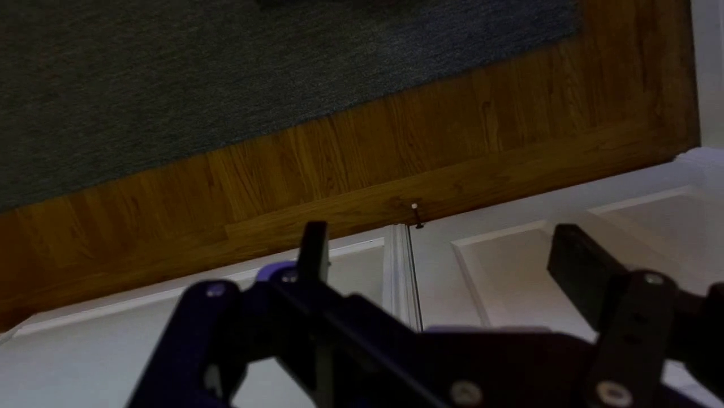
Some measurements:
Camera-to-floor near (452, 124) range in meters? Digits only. 1.37
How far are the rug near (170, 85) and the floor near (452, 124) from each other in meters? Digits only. 0.94
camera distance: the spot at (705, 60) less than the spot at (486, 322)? No.
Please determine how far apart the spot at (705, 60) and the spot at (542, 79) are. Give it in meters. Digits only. 0.50
